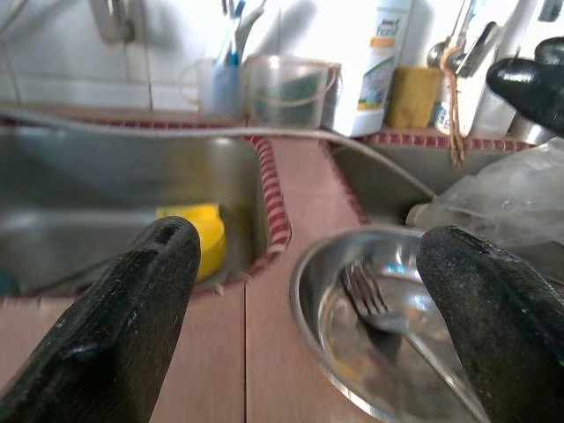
> Let me check the distance from pixel (336,134) to pixel (353,353). Use millimeters. Leave out the unit.
378
> Tell me the distance from the viewpoint to pixel (336,134). Use millimeters. Leave out the unit.
521
> What distance is pixel (159,137) from the camera at, in millimeters? Leave out the unit.
486
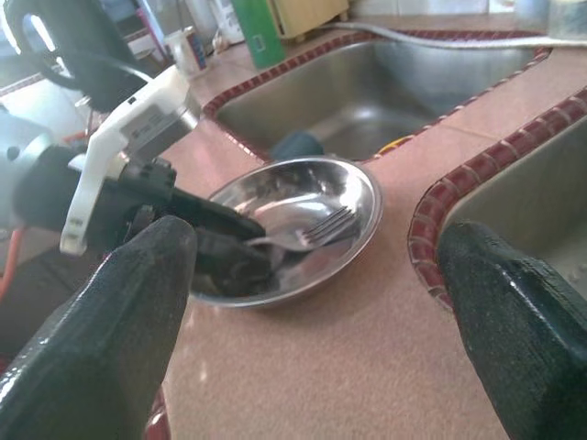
> Let me check the distance from pixel (468,115) to pixel (96,145). Use millimeters. Leave out the unit.
298
> Tell me the distance from the viewpoint to pixel (317,404). Use millimeters. Leave out the unit.
170
> What distance is pixel (353,276) from the camera at, in millimeters? Leave out the unit.
222
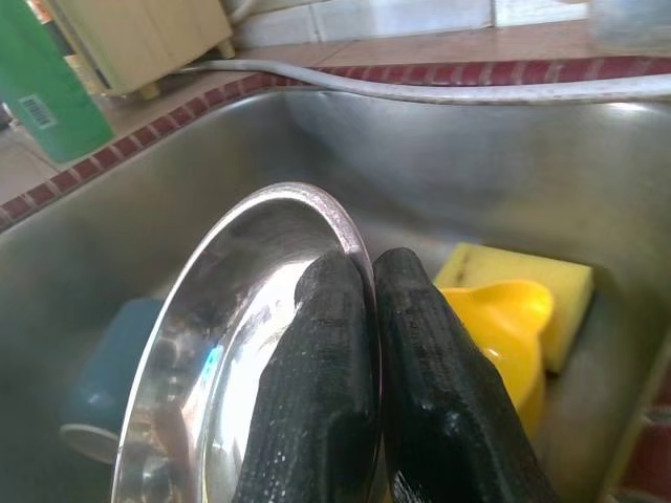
> Let me check the distance from pixel (454,290) to pixel (197,118). Use millimeters. Leave out the unit.
290
> Tell me the distance from the viewpoint to pixel (286,44). Use millimeters. Leave out the unit.
466
> What distance is pixel (454,290) from the camera at, in millimeters? Leave out the unit.
253
